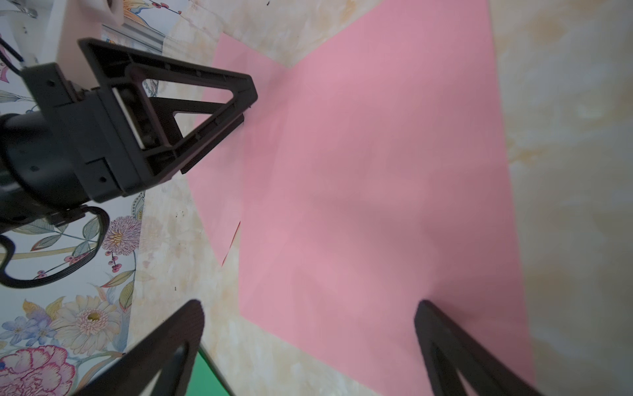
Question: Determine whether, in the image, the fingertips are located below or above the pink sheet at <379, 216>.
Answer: below

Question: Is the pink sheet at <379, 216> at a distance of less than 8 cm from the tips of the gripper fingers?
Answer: yes

